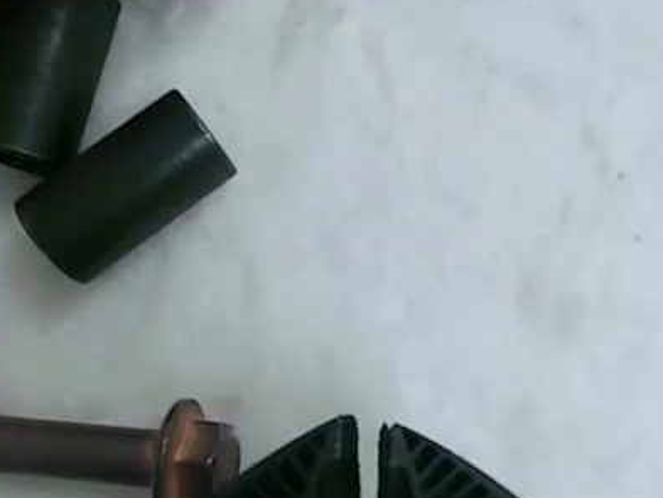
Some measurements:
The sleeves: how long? roughly 3.5 centimetres
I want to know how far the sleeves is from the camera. roughly 13.1 centimetres
